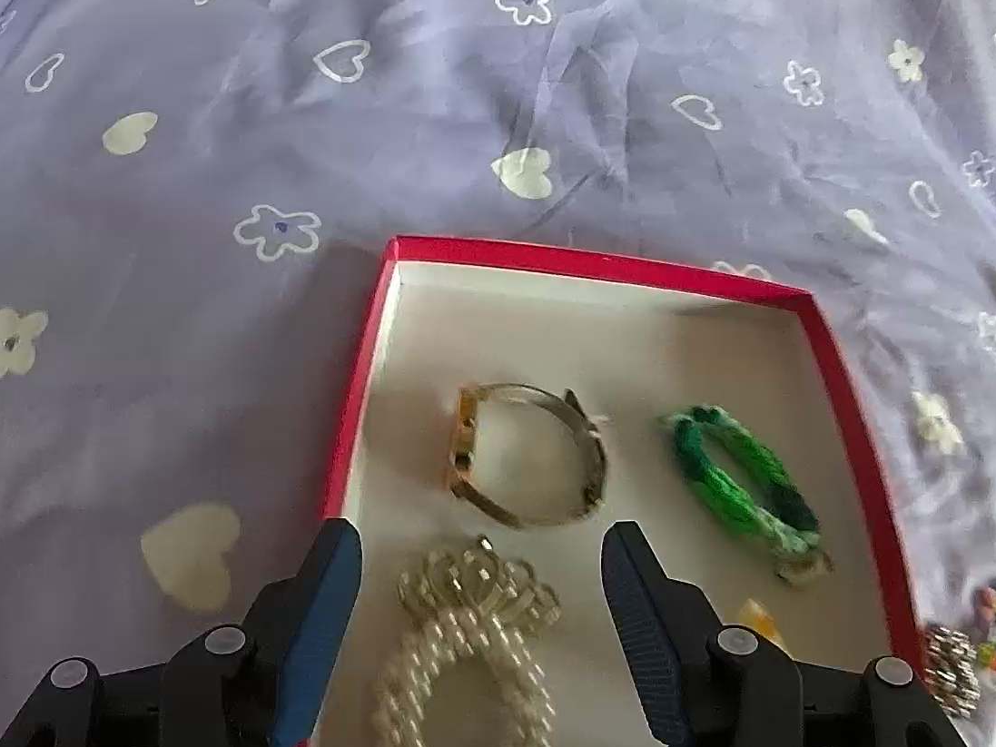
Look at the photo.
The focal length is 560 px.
the gold watch width, estimated ... 5.9 centimeters.
the crown camera range ... 15.2 centimeters.
depth to the gold watch ... 20.8 centimeters.
the crown near (462, 693) → the red box near (862, 430) length ... 19.0 centimeters.
camera-to-red box distance ... 19.9 centimeters.
